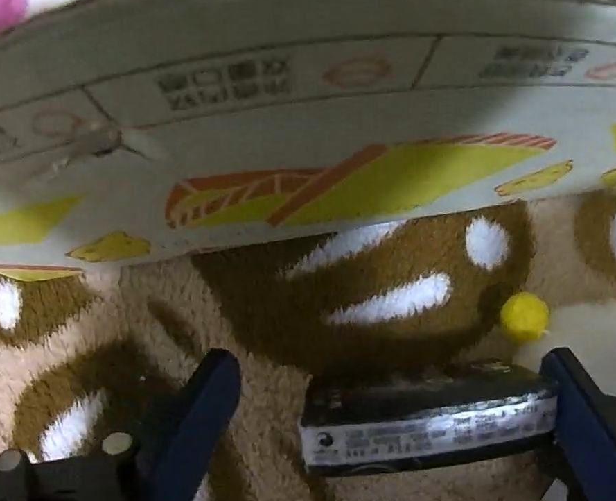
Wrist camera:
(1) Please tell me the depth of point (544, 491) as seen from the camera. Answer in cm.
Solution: 12.6
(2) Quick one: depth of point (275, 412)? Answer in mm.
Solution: 134
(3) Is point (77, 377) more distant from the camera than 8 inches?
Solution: Nope.
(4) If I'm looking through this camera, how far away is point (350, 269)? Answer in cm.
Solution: 14.3
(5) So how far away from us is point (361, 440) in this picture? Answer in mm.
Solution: 88
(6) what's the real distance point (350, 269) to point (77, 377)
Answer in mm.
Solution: 106
